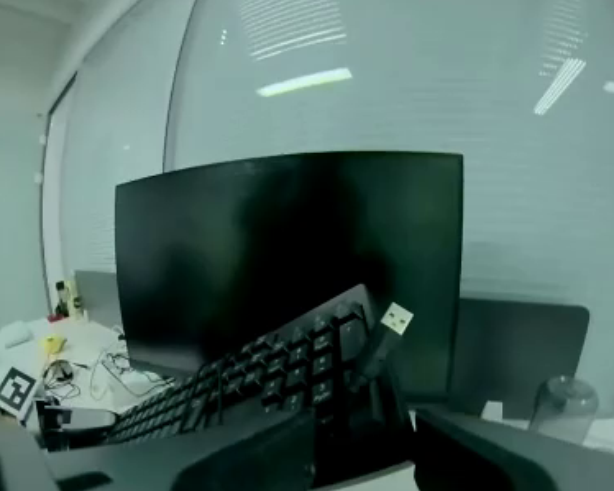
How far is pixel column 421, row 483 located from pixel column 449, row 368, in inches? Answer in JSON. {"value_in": 11.2}
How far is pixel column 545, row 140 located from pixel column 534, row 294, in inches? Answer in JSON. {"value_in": 11.5}
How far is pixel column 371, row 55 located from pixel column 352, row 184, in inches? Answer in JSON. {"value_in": 13.8}
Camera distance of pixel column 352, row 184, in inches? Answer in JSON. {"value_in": 13.1}
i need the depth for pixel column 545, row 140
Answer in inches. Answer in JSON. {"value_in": 12.2}
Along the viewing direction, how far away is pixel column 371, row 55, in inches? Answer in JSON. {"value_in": 18.0}
